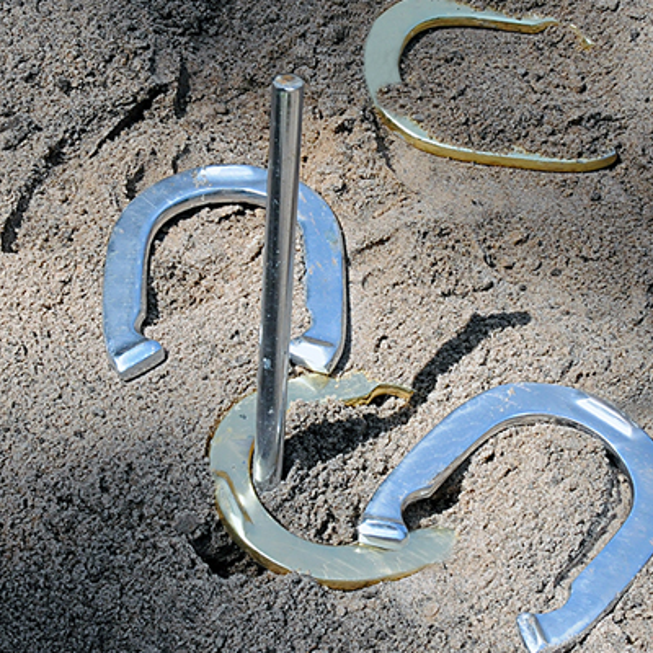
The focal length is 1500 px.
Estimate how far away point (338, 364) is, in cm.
119.1
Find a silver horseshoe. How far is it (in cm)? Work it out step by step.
Pixel: (219, 193)
Edges: (105, 265), (343, 265)
Apparent size = 343 - 105 = 238 px
Physical size: about 19.6 cm
Depth = focal length * physical size / apparent size = 1500 * 19.6 / 238 = 123.5 cm
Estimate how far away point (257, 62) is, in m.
1.42
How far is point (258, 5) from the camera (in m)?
1.47
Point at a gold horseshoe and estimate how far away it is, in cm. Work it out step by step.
Pixel: (284, 541)
Edges: (226, 417), (402, 577)
Apparent size = sqrt((402 - 226)^2 + (577 - 417)^2) = 238 px
Physical size: about 17.1 cm
Depth = focal length * physical size / apparent size = 1500 * 17.1 / 238 = 107.8 cm
